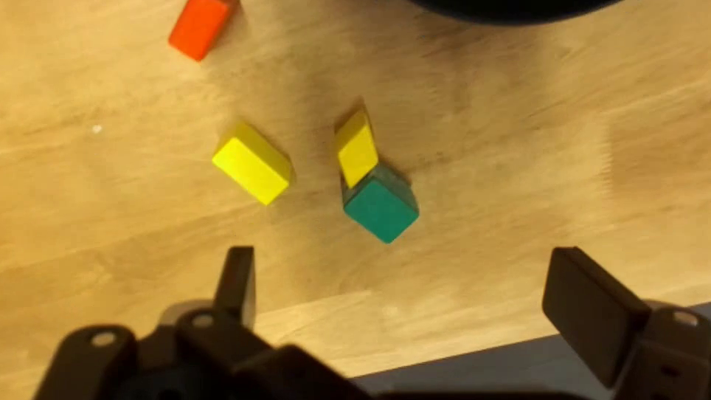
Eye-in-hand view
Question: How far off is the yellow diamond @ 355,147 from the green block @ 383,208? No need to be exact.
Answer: The vector from the green block @ 383,208 to the yellow diamond @ 355,147 has a length of 3 centimetres.

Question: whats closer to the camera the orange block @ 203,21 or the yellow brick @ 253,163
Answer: Between the orange block @ 203,21 and the yellow brick @ 253,163, the one closer to the camera is the orange block.

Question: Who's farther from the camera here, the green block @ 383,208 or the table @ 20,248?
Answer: Ranking the green block @ 383,208 and the table @ 20,248 by depth, the farther comes out as the table.

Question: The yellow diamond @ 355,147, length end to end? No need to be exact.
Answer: The actual length of the yellow diamond @ 355,147 is close to 3 centimetres.

